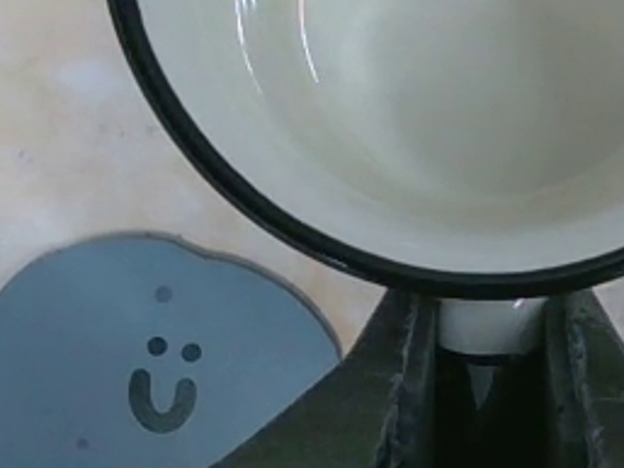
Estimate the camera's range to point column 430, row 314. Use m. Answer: 0.128 m
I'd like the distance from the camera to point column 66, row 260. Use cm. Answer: 24.1 cm
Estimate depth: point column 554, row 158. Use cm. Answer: 14.3 cm
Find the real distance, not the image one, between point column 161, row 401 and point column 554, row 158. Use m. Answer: 0.125 m
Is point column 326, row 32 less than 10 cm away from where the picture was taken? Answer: No
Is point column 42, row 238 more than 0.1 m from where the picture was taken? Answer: Yes
